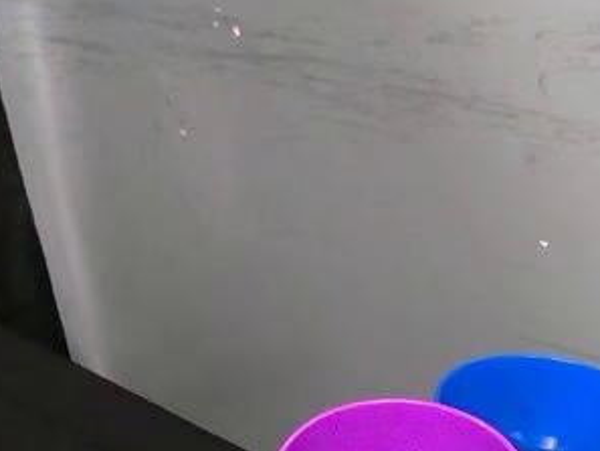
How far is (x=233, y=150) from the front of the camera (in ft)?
2.659

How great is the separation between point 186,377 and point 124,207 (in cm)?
22.6

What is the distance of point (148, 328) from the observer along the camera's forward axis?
1013 millimetres

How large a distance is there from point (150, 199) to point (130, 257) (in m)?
0.102

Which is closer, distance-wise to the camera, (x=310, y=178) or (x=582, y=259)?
(x=582, y=259)

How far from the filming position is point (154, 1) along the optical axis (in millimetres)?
809

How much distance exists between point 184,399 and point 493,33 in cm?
63.7

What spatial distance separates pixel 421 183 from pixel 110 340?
1.880ft

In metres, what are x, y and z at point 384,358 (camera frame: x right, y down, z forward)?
(0.084, 0.131, 0.777)

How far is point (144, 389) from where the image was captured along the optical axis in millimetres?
1074

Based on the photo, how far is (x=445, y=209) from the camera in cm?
67.5

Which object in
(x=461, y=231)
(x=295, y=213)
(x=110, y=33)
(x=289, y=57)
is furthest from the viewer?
(x=110, y=33)

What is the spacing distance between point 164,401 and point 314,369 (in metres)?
0.294

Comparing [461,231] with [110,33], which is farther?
[110,33]

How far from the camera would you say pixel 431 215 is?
0.686 metres

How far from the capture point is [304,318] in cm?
83.0

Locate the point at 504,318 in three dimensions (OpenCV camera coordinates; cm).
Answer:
(17.6, 8.0, 67.5)

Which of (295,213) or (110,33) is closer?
(295,213)

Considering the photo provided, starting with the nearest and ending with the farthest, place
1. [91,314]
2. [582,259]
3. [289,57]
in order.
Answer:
[582,259], [289,57], [91,314]

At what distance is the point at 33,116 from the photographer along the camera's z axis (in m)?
0.984

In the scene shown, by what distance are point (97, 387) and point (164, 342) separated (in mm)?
470

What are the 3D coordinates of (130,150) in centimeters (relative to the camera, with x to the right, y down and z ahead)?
(-19.1, -8.4, 91.2)

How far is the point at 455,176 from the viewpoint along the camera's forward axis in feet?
2.157
